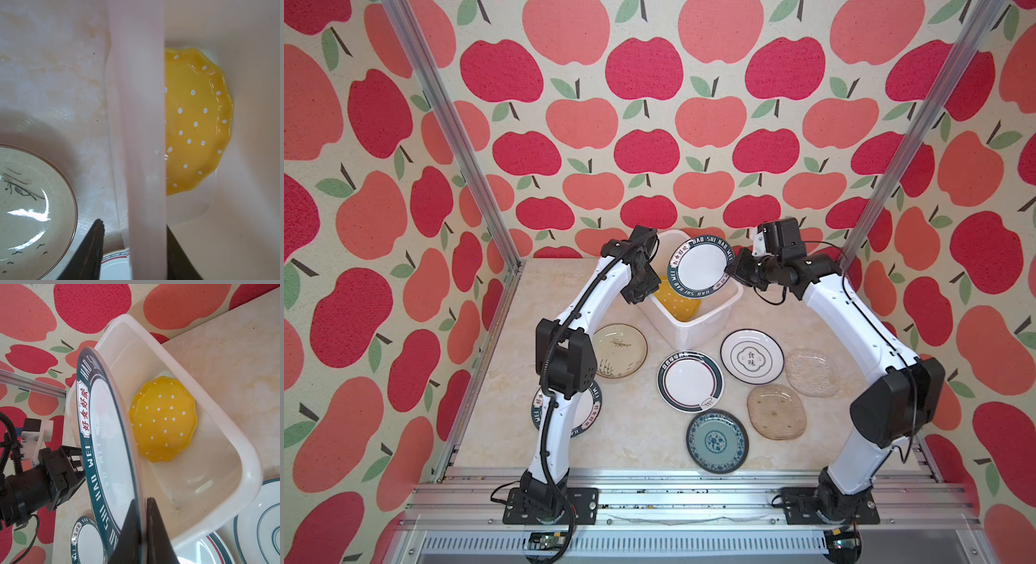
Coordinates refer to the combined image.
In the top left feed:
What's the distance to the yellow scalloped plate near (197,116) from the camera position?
About 0.249 m.
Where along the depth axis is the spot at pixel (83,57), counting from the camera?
About 0.192 m.
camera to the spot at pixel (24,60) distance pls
About 0.171 m.
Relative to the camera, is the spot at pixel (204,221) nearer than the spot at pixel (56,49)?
No.
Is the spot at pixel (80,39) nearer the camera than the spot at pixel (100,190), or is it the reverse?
The spot at pixel (80,39).
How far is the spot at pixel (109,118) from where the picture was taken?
About 0.218 m.
